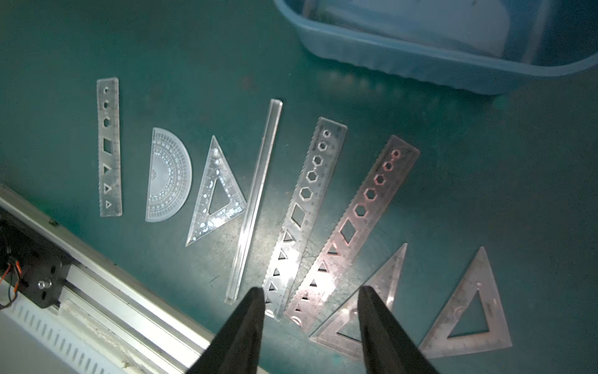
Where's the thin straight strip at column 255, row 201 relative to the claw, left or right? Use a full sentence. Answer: In the photo, the thin straight strip at column 255, row 201 is found to the left of the gripper.
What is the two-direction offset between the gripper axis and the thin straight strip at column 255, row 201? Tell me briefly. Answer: The gripper should go 5.8 cm left and 3.4 cm down.
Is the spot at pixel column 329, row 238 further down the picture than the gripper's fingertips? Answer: No.
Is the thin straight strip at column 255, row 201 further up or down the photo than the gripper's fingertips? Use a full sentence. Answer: In the photo, the thin straight strip at column 255, row 201 appears further up.
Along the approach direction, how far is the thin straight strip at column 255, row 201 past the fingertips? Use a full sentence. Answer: Moving straight along its axis, the tool tip reaches the level of the thin straight strip at column 255, row 201 after 14.3 cm.
